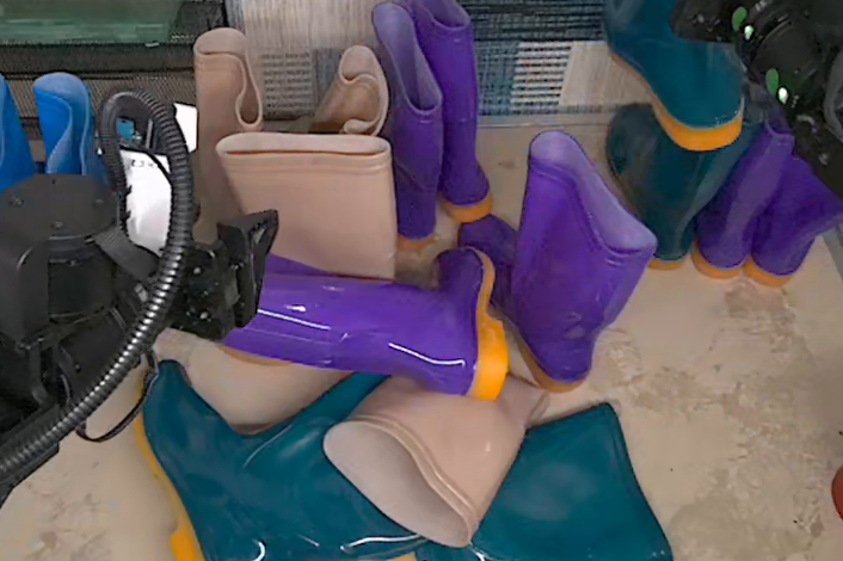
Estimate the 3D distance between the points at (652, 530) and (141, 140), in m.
0.633
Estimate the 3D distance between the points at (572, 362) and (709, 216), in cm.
21.8
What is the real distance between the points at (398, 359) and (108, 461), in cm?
35.9
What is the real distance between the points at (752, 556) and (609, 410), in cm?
18.5
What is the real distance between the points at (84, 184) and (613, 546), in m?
0.630
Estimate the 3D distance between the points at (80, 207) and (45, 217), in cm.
2.0
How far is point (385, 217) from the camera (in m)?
0.830
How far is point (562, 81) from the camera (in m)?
1.234
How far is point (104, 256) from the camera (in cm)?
43.7
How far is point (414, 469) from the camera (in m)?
0.760
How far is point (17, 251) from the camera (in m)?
0.408
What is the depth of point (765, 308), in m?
1.049
